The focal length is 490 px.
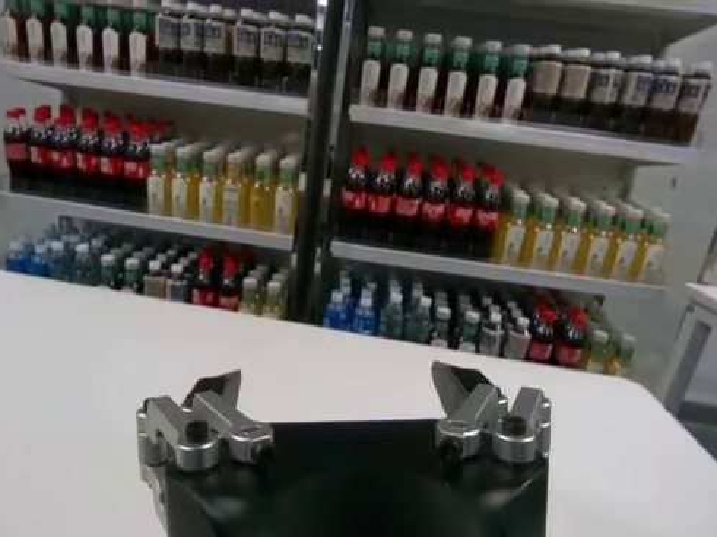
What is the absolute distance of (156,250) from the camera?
5.006 feet

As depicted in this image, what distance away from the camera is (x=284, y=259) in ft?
5.09

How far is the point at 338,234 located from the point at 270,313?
0.998 feet

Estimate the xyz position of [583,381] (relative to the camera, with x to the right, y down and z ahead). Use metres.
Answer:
(0.265, 0.134, 0.586)

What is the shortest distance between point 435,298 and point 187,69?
0.94m

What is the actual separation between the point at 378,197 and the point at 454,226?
8.56 inches

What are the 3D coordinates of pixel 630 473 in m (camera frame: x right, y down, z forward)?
(0.237, 0.180, 0.434)

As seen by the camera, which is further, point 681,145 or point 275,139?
point 275,139

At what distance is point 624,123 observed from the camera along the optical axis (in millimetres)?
1263

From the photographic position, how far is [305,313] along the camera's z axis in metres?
1.34

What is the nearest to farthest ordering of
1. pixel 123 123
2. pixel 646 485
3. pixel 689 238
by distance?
pixel 646 485 → pixel 689 238 → pixel 123 123

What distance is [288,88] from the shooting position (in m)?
1.29

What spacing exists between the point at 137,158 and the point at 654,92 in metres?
1.35

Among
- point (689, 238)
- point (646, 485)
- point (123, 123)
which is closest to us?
point (646, 485)

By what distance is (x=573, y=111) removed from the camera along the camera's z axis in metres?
1.26

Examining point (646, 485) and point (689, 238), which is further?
point (689, 238)

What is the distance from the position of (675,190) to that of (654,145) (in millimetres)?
169

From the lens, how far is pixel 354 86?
124.8cm

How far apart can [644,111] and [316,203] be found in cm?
85.1

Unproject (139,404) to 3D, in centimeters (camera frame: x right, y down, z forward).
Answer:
(-19.3, 12.0, 41.2)

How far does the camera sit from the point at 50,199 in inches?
51.75

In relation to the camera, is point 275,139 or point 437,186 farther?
point 275,139

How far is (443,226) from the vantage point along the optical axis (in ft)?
4.34
